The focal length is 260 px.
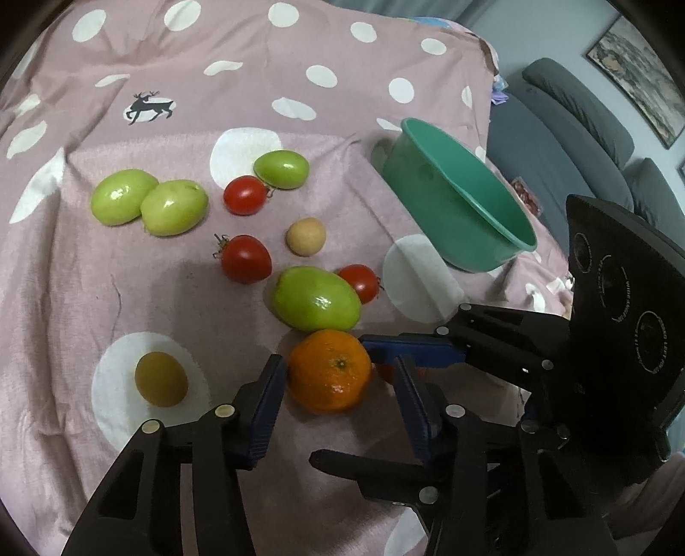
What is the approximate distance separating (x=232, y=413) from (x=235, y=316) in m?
0.076

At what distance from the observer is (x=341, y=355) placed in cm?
11.6

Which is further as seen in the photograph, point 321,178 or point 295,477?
point 321,178

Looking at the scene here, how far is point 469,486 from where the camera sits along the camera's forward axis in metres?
0.044

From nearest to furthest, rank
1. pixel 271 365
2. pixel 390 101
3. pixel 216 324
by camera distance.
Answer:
pixel 271 365 → pixel 216 324 → pixel 390 101

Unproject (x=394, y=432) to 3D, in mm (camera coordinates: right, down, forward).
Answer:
(32, 84, 139)

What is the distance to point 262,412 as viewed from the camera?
0.079m

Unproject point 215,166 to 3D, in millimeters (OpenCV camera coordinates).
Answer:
(-101, -101, 178)

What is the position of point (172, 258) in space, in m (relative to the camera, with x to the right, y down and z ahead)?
(-0.104, -0.021, 0.138)

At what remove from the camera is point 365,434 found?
0.134m

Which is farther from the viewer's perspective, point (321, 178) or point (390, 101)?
point (390, 101)

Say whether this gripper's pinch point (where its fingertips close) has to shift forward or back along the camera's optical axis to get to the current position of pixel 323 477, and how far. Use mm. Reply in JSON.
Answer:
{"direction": "back", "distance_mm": 18}

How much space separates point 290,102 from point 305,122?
0.062m

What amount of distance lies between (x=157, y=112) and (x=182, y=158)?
0.427 feet

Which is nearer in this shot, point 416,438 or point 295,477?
point 416,438

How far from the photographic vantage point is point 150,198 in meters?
0.119

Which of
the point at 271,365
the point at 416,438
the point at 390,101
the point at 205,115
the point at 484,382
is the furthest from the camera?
the point at 390,101

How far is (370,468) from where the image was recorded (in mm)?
75

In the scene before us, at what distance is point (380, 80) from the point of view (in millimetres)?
447

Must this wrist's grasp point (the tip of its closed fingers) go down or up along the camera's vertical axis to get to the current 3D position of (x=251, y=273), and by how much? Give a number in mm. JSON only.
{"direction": "up", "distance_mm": 45}

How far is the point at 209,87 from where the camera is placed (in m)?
0.252

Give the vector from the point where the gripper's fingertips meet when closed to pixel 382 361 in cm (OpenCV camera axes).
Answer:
(2.3, 0.3, 0.9)

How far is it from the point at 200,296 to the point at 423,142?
31.7 cm

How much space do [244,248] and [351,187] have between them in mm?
128

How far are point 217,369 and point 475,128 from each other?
77.3 cm

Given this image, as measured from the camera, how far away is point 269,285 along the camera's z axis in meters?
0.160

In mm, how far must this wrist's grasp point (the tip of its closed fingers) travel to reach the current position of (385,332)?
55
